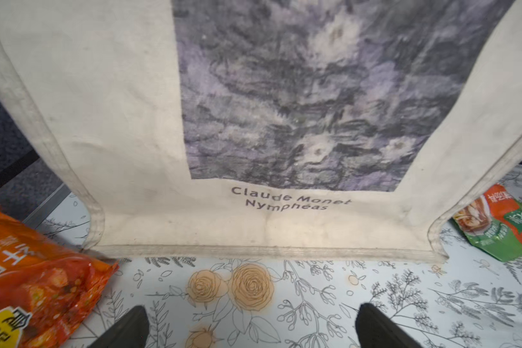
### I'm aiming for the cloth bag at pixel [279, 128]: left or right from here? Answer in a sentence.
In this image, the cloth bag at pixel [279, 128] sits on the gripper's right.

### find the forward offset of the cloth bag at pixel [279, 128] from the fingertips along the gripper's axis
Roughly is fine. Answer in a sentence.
Looking down the gripper's axis, the fingertips are behind the cloth bag at pixel [279, 128] by 7 cm.

